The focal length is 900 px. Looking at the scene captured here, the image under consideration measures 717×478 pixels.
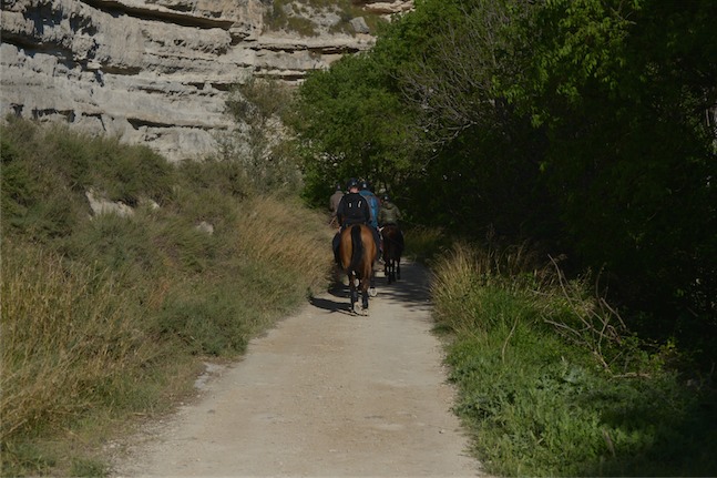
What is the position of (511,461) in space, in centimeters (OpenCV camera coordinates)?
(121, 176, 711)

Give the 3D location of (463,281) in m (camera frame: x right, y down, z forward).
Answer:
(1.71, 0.69, 14.66)

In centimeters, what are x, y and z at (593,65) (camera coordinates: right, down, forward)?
(298, -219, 1141)

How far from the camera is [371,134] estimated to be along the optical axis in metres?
30.0

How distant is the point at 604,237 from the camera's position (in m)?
12.1

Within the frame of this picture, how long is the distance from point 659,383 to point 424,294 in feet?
34.1

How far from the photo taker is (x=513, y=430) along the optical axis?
308 inches

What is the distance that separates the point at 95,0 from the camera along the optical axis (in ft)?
107

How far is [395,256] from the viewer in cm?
2091

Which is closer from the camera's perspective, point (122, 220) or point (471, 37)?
point (122, 220)

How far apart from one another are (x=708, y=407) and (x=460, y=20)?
1521 cm

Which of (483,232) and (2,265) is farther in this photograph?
(483,232)

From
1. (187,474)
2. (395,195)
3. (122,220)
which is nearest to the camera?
(187,474)

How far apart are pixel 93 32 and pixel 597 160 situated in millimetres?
21765

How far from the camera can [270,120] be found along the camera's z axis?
39.8 meters

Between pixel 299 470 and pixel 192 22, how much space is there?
117ft

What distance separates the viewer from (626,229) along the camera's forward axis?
37.3 feet

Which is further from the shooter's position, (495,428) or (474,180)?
(474,180)

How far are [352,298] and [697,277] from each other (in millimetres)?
6324

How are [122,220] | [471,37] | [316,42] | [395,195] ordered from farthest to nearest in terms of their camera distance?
[316,42] → [395,195] → [471,37] → [122,220]

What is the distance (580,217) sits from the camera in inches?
503

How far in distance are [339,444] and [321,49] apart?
45005mm

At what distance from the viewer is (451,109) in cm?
1927
